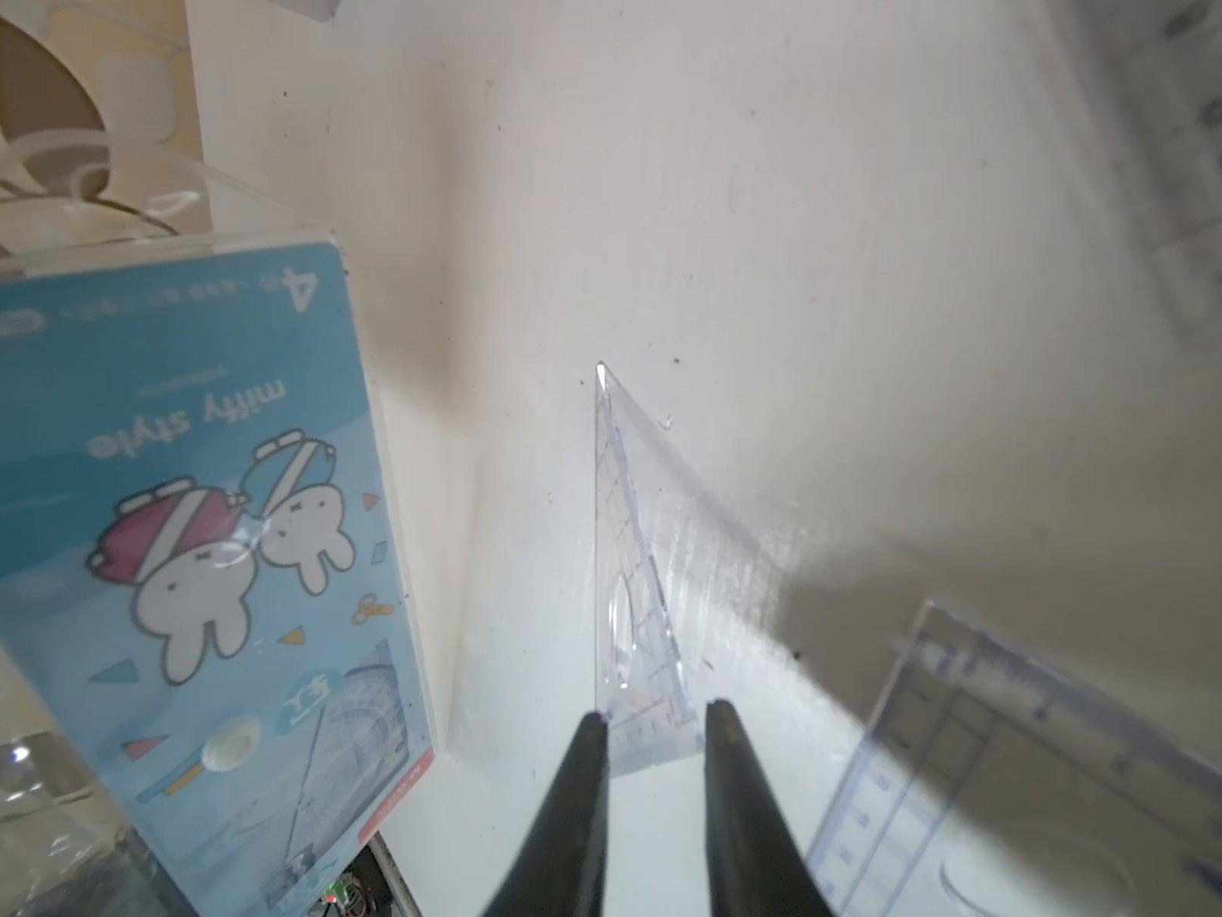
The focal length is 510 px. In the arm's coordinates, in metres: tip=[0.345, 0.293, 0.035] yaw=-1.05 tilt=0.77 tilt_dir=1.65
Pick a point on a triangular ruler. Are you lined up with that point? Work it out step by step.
Triangular ruler: pixel (644, 704)
Spot straight below the gripper: (721, 681)
Gap right in the image ≈ -0.023 m
Gap up in the image ≈ -0.016 m
Image right, in the arm's axes = (cos(yaw), sin(yaw)) = (cos(-1.05), sin(-1.05)) = (0.498, -0.867)
Image up, in the arm's axes = (-sin(yaw), cos(yaw)) = (0.867, 0.498)
Move = gap right × image right + gap up × image up = -0.023 × (0.498, -0.867) + (-0.016) × (0.867, 0.498) = (-0.025, 0.012) m
Target = tip + move = (0.345, 0.293) + (-0.025, 0.012) = (0.320, 0.305) m
Length of the move = √((-0.025)² + 0.012²) = 0.028 m
Lined up (within 0.02 m)? 0.028 ≥ 0.02, so no
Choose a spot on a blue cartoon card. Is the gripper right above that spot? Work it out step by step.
Blue cartoon card: pixel (140, 482)
Spot straight below the gripper: (721, 681)
Gap right in the image ≈ -0.088 m
Gap up in the image ≈ 0.042 m
Image right, in the arm's axes = (cos(yaw), sin(yaw)) = (cos(-1.05), sin(-1.05)) = (0.498, -0.867)
Image up, in the arm's axes = (-sin(yaw), cos(yaw)) = (0.867, 0.498)
Move = gap right × image right + gap up × image up = -0.088 × (0.498, -0.867) + 0.042 × (0.867, 0.498) = (-0.007, 0.097) m
Target = tip + move = (0.345, 0.293) + (-0.007, 0.097) = (0.338, 0.390) m
Length of the move = √((-0.007)² + 0.097²) = 0.097 m
Lined up (within 0.02 m)? 0.097 ≥ 0.02, so no
